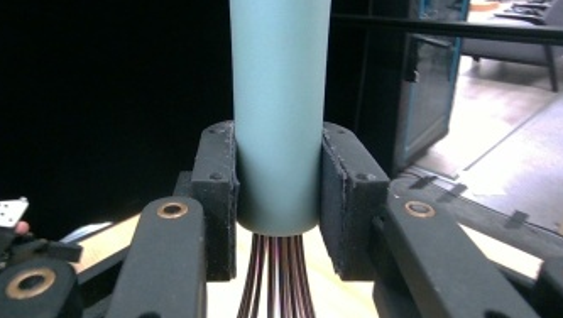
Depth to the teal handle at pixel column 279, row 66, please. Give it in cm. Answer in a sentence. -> That's 8.2 centimeters.
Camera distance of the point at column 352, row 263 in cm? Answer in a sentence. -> The point at column 352, row 263 sits about 8.3 centimeters away.
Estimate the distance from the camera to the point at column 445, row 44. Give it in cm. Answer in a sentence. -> I'd estimate 153.7 centimeters.
